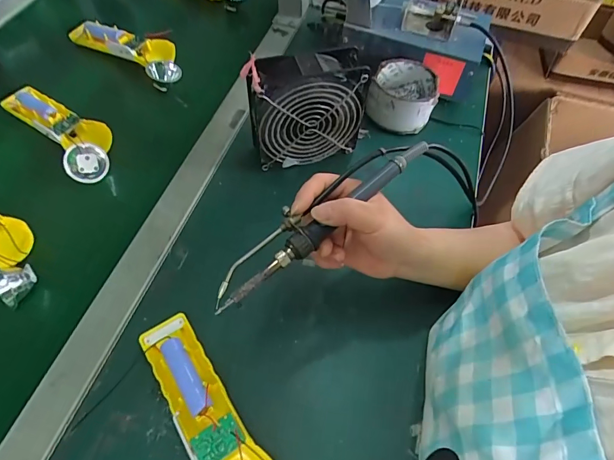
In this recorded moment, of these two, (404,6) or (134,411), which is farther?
(404,6)

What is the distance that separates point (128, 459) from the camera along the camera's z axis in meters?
0.31

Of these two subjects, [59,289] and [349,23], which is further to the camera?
[349,23]

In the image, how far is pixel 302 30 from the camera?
0.57m

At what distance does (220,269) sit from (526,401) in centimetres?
29.4

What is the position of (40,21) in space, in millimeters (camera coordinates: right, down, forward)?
(-496, -387, 734)

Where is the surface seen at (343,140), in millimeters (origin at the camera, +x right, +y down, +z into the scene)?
(43, -106, 470)

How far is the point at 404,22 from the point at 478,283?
39.8cm

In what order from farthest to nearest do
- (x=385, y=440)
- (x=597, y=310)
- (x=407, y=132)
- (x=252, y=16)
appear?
1. (x=252, y=16)
2. (x=407, y=132)
3. (x=385, y=440)
4. (x=597, y=310)

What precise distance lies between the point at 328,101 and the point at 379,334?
0.797 feet

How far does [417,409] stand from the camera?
341 millimetres

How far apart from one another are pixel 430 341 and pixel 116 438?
270mm

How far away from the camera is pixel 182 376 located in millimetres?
316

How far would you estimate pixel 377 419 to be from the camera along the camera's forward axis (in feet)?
1.11

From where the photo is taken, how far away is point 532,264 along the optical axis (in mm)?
242

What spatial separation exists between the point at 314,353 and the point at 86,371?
7.83 inches

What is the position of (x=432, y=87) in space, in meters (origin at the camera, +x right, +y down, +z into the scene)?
(0.162, -0.184, 0.511)

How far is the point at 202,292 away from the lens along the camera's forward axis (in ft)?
1.30

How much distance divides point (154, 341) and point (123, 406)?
0.06 m

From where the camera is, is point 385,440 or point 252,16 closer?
point 385,440

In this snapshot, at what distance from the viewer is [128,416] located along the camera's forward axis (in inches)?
12.83

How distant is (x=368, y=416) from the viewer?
0.34 metres

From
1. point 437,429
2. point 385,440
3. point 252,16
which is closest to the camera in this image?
point 437,429
